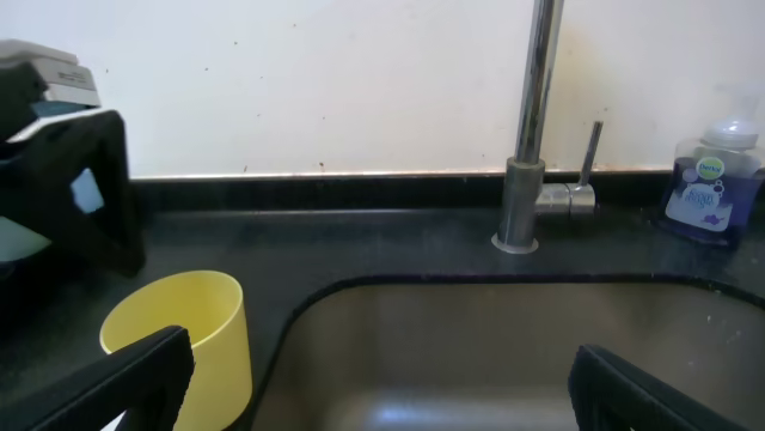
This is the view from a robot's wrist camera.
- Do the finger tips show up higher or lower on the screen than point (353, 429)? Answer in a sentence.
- The finger tips are higher in the image.
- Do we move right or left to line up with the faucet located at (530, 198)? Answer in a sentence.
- For the faucet located at (530, 198), it's right.
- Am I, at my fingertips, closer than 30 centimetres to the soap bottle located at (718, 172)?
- no
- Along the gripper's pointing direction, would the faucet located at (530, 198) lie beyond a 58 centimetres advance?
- no
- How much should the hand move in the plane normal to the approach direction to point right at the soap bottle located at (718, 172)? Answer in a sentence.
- Shift 32.4 centimetres right and 6.3 centimetres down.
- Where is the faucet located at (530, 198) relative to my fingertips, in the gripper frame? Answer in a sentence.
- Shift 13.7 centimetres right, 8.2 centimetres down and 26.9 centimetres forward.
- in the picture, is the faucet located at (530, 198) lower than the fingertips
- No.
